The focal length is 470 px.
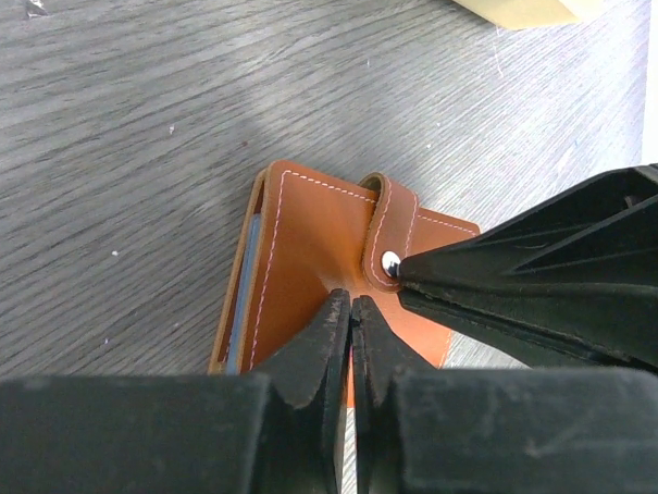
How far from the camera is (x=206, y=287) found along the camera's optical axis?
131mm

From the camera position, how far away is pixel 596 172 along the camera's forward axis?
40.7cm

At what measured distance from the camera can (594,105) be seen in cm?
37.3

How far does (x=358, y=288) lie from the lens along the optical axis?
15.5cm

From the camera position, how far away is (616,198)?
137 millimetres

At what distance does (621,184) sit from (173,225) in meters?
0.13

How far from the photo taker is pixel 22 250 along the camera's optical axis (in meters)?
0.10

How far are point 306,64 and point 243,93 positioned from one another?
0.086 feet

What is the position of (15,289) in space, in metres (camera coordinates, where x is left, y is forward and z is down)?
(0.064, 0.099, 0.009)

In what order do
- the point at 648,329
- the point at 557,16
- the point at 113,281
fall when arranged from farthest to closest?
the point at 557,16, the point at 113,281, the point at 648,329

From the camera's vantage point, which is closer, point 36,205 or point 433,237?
point 36,205

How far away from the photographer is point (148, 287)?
0.12 metres

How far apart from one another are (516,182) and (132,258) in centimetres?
23.1

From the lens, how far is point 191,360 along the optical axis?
0.432ft

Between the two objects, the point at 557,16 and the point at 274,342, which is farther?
the point at 557,16

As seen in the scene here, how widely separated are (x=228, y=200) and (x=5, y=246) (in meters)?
0.05

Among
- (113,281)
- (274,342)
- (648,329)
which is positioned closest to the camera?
(648,329)

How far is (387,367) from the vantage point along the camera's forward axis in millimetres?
84

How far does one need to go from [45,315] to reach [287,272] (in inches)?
2.30

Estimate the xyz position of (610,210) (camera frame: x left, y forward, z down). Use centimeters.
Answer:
(-8.6, 13.8, -1.1)

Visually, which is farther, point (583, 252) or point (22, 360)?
point (583, 252)

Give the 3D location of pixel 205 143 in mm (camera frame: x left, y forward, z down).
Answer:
(32, 124, -27)

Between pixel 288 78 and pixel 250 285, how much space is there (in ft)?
0.20
